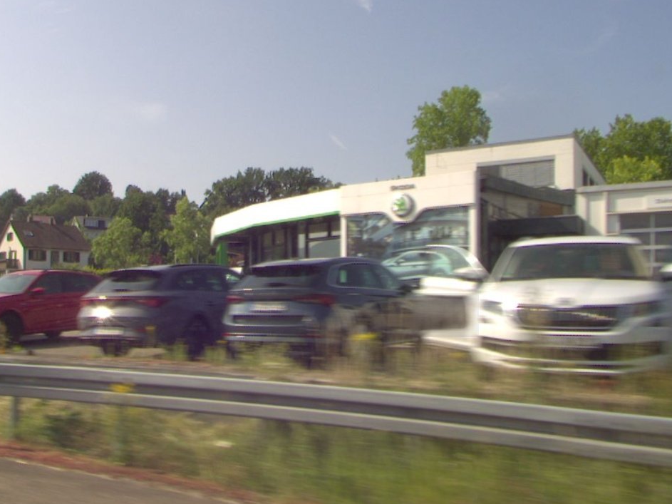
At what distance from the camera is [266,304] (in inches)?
351

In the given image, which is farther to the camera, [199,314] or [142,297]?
[199,314]

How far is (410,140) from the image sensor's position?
2801 inches

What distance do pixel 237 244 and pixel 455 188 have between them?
78.6 ft

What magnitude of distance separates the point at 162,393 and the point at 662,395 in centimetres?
383

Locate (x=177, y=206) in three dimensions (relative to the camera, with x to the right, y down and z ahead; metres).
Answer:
(-17.50, -4.87, 75.42)

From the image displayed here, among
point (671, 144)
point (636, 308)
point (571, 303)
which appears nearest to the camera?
point (571, 303)

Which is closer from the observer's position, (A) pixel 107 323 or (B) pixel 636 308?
(B) pixel 636 308

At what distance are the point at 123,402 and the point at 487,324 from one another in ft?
12.3

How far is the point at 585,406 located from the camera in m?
5.69

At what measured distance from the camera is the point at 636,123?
77.5m

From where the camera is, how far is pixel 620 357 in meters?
6.85

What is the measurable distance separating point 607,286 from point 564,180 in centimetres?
3992

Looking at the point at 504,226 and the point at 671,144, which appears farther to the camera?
the point at 671,144

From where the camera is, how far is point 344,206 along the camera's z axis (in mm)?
26255

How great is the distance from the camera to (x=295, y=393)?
5796 mm

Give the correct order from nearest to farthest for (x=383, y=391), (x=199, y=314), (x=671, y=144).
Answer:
1. (x=383, y=391)
2. (x=199, y=314)
3. (x=671, y=144)

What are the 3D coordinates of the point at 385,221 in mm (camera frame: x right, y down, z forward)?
(1630, -1021, 25521)

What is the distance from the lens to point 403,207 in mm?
24848

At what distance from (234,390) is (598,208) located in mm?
24053

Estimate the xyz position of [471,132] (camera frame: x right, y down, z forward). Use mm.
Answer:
(12303, -10775, 69698)

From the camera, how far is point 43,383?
6398 mm

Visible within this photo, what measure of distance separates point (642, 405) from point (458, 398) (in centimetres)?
126
